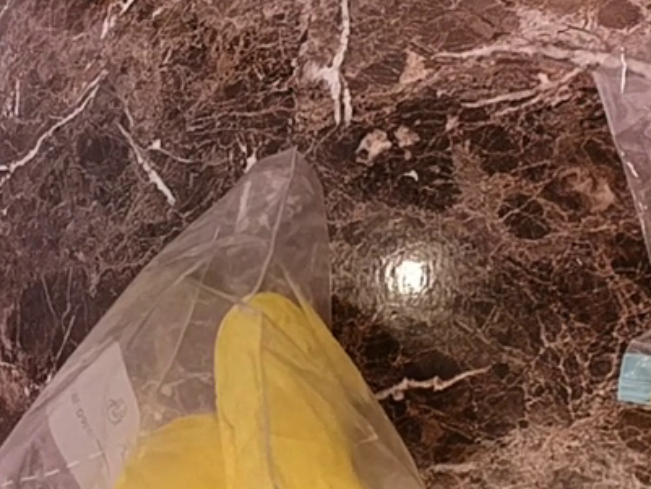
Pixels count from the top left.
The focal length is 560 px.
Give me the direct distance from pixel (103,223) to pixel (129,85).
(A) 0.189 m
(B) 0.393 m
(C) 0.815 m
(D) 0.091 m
(D) 0.091 m
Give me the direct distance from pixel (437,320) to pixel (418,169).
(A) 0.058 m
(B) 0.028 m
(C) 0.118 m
(A) 0.058 m
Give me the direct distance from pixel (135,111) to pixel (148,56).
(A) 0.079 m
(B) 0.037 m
(B) 0.037 m
